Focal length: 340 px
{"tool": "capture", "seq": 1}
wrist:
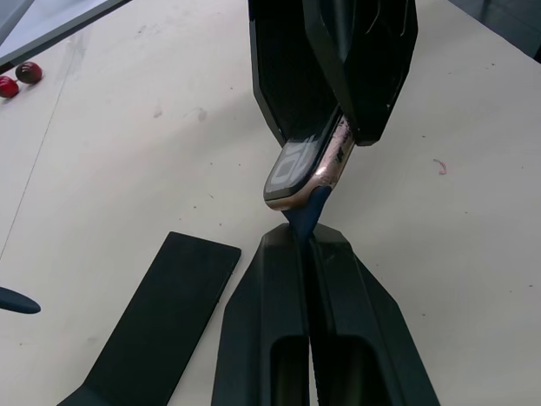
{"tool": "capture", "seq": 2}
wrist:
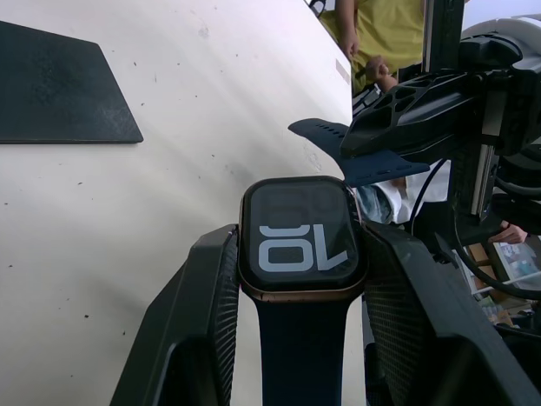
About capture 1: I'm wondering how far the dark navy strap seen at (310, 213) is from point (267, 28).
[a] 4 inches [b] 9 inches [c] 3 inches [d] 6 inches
[c] 3 inches
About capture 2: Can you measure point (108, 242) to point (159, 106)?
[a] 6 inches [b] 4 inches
[b] 4 inches
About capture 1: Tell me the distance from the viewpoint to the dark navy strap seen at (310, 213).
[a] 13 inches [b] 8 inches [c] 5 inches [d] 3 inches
[d] 3 inches
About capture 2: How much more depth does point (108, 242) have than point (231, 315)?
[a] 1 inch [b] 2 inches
[b] 2 inches
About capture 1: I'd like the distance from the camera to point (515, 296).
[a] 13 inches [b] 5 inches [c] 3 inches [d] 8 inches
[b] 5 inches
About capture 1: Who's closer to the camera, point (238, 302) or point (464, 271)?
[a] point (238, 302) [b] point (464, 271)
[a] point (238, 302)
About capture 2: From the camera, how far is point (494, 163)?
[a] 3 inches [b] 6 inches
[b] 6 inches
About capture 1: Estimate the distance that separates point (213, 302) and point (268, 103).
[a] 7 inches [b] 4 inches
[b] 4 inches
